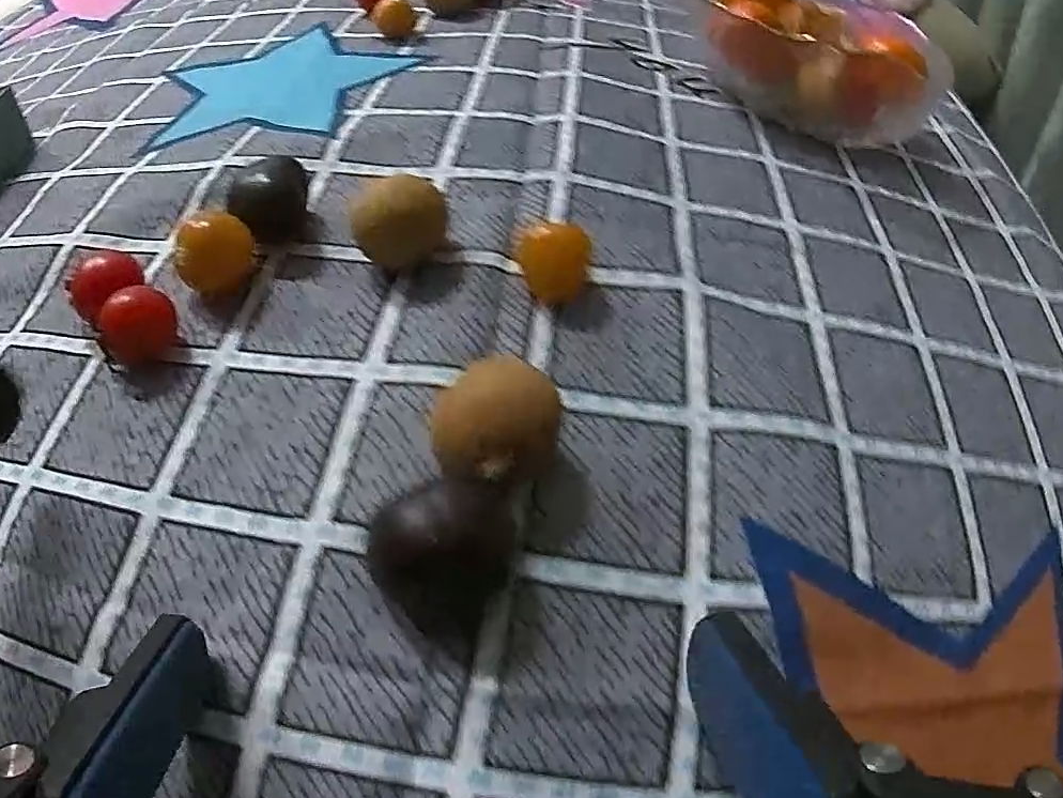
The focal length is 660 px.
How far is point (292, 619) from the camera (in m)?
0.122
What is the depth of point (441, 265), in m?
0.175
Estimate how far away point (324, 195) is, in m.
0.197
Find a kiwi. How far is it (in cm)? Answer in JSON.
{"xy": [496, 416], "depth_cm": 12.2}
